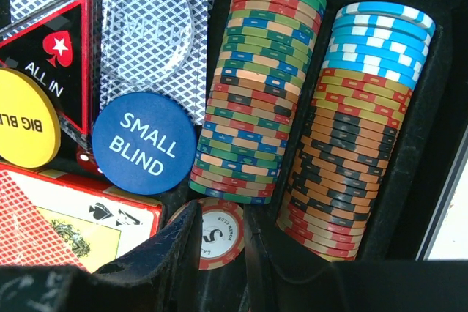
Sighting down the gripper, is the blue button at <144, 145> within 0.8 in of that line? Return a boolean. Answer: False
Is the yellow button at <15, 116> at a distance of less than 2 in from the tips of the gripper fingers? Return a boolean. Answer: False
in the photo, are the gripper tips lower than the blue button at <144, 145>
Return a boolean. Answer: True
